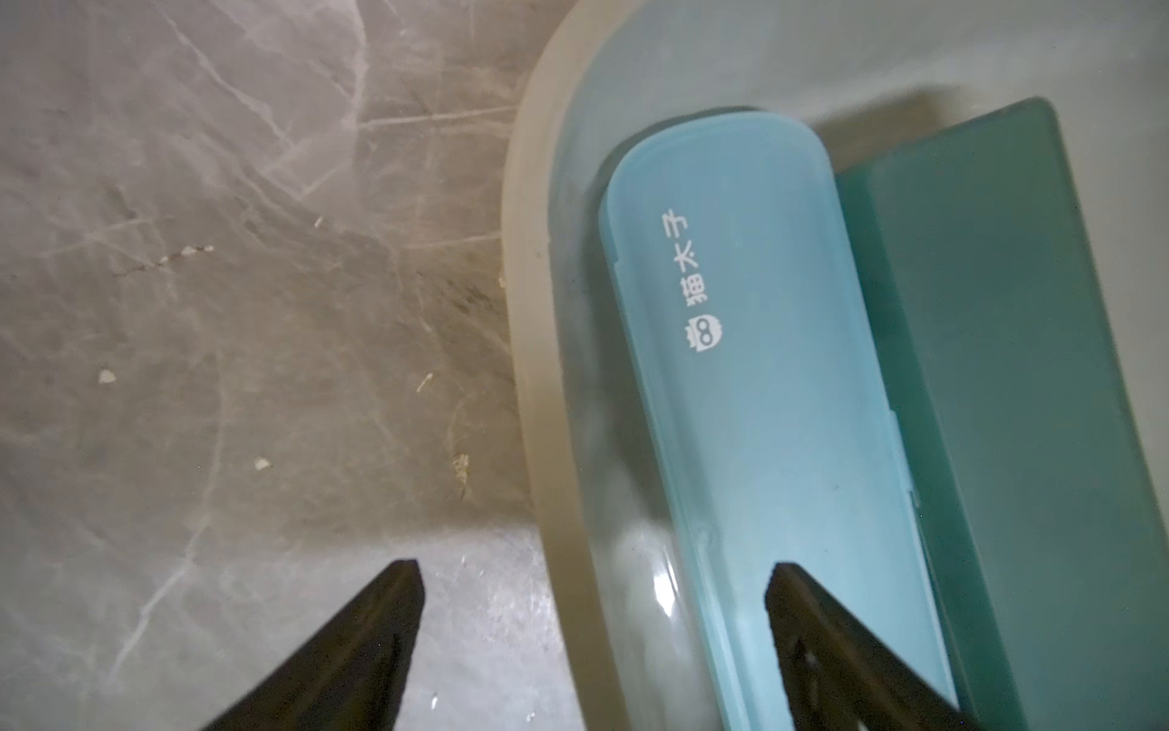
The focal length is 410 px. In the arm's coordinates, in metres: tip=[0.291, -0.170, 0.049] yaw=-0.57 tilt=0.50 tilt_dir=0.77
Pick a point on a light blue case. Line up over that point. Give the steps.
Light blue case: pixel (777, 440)
Spot straight below the gripper: (587, 586)
Offset right in the image ≈ 0.059 m
Offset up in the image ≈ 0.027 m
Image right, in the arm's axes = (cos(yaw), sin(yaw)) = (cos(-0.57), sin(-0.57)) = (0.842, -0.540)
Image up, in the arm's axes = (-sin(yaw), cos(yaw)) = (0.540, 0.842)
Move = offset right * image right + offset up * image up = 0.059 * (0.842, -0.540) + 0.027 * (0.540, 0.842) = (0.064, -0.009) m
New position = tip + move = (0.291, -0.170) + (0.064, -0.009) = (0.355, -0.179) m
Length of the move = sqrt(0.064^2 + (-0.009)^2) = 0.065 m
Lined up before moving (within 0.02 m)? 0.065 >= 0.02, so no
